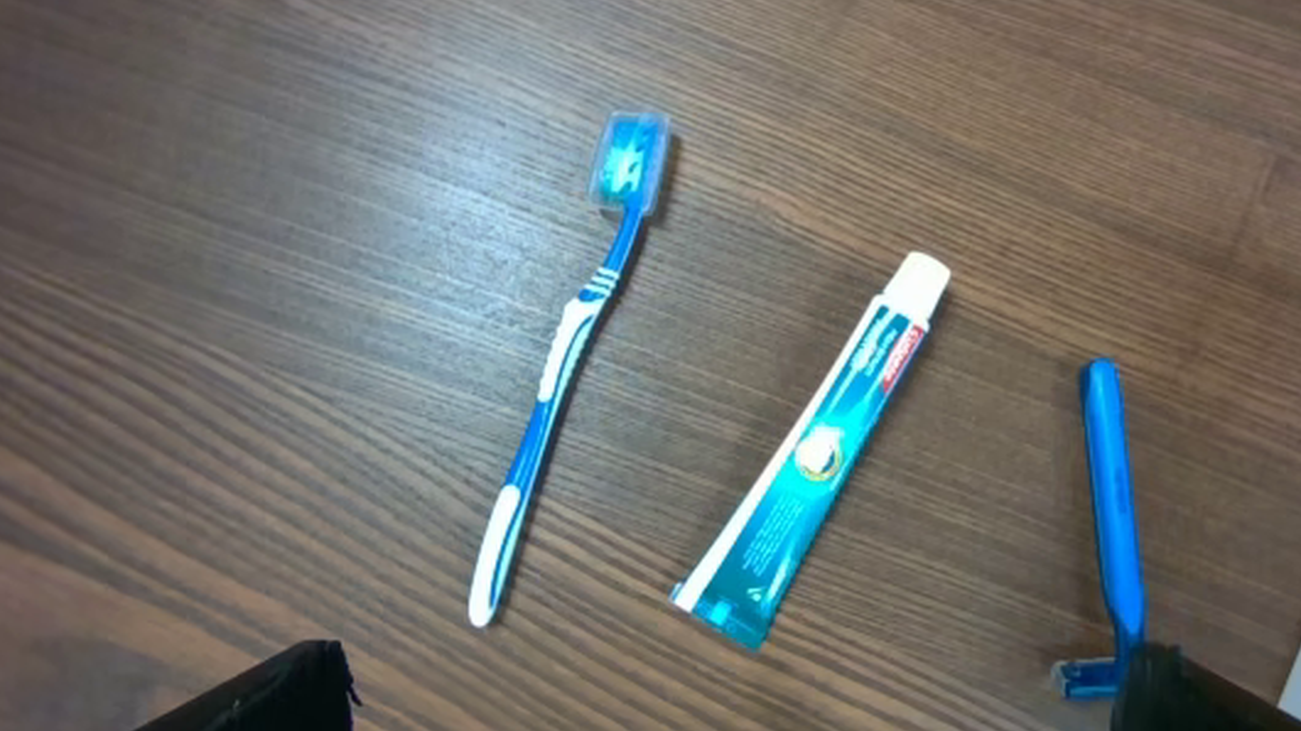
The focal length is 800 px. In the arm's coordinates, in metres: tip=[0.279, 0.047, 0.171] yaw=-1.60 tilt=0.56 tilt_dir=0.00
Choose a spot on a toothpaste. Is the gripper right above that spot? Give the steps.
Toothpaste: at (732, 589)
Where the gripper would land: (743, 553)
Offset right in the image: about -0.004 m
Offset up in the image: about -0.012 m
Image right, in the arm's axes = (cos(yaw), sin(yaw)) = (cos(-1.60), sin(-1.60)) = (-0.029, -1.000)
Image up, in the arm's axes = (-sin(yaw), cos(yaw)) = (1.000, -0.029)
Move = offset right * image right + offset up * image up = -0.004 * (-0.029, -1.000) + (-0.012) * (1.000, -0.029) = (-0.012, 0.004) m
Target = tip + move = (0.279, 0.047) + (-0.012, 0.004) = (0.267, 0.051) m
Distance to move = sqrt((-0.012)^2 + 0.004^2) = 0.013 m
Lined up (within 0.02 m)? 0.013 < 0.02, so yes
